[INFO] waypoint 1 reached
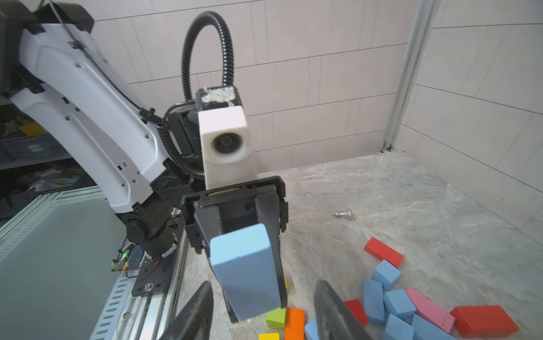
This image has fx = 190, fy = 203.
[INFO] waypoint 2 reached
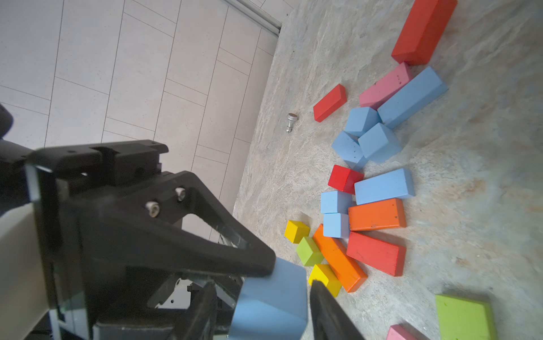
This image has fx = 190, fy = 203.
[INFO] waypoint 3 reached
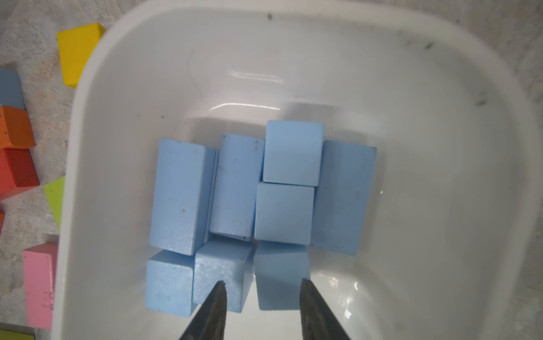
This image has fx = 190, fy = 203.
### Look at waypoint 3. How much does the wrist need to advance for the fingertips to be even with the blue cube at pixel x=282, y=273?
Around 11 millimetres

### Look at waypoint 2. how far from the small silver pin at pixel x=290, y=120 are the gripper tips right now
Around 396 millimetres

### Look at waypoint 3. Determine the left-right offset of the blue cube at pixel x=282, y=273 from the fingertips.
10 millimetres to the right

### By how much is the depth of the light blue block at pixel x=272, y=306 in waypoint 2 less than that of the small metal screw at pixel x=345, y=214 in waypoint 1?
389 millimetres

